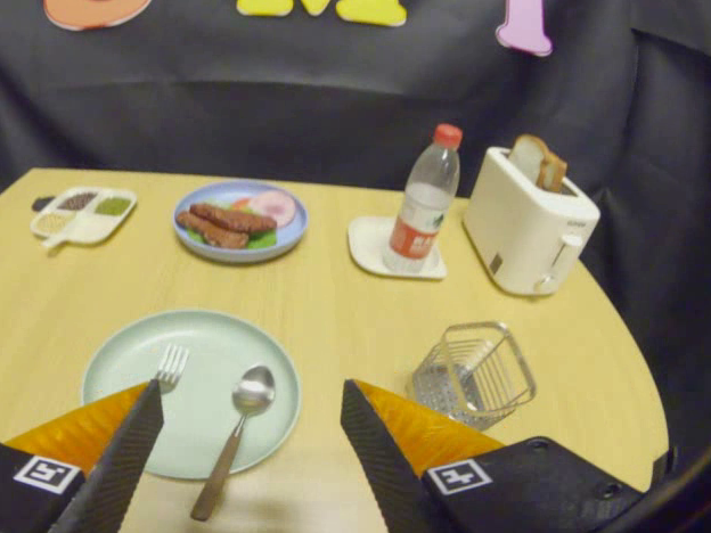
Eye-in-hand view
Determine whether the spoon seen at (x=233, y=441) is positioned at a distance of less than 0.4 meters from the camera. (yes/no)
yes
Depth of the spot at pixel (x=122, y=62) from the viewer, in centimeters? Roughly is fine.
51 centimeters
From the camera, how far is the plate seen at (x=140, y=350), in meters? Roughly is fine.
0.31 meters
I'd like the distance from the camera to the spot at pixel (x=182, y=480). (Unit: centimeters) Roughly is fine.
23 centimeters
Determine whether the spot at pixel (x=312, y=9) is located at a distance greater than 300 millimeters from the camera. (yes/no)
yes
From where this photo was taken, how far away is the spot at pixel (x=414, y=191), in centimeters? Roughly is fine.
43 centimeters
